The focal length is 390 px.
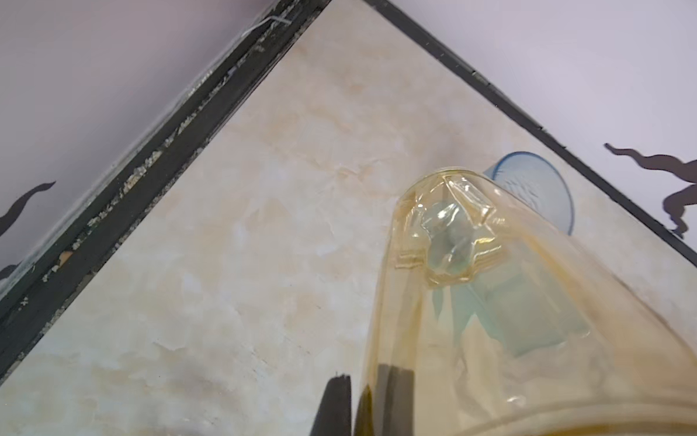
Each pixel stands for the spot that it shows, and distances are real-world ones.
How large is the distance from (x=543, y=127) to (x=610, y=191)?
135mm

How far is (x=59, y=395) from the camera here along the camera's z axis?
0.33 meters

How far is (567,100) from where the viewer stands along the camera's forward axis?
508 mm

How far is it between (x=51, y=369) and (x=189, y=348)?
10.0cm

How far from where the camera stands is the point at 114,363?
0.34 m

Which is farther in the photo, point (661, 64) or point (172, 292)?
point (661, 64)

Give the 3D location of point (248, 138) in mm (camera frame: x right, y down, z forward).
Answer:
(-104, -80, 411)

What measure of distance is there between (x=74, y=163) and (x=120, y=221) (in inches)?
2.49

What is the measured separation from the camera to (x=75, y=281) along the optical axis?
0.36 meters

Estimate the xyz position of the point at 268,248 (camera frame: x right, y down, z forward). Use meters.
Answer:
(-0.078, 0.026, 0.393)

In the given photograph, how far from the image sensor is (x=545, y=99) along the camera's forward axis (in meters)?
0.52

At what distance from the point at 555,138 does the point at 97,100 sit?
566 millimetres

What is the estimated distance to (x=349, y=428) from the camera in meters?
0.08

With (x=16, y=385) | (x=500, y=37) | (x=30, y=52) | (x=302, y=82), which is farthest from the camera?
(x=500, y=37)

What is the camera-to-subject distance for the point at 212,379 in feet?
1.17

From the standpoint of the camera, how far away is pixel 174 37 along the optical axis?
0.36 meters

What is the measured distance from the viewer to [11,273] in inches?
14.62

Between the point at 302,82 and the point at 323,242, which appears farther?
the point at 302,82

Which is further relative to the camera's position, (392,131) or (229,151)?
(392,131)

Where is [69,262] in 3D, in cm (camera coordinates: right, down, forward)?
(-25.5, 3.6, 37.3)

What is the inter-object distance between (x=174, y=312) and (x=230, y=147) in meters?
0.15

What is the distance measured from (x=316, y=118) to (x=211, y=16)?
147 millimetres

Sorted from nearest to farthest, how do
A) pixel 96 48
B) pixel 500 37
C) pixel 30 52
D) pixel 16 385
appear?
pixel 30 52 < pixel 96 48 < pixel 16 385 < pixel 500 37
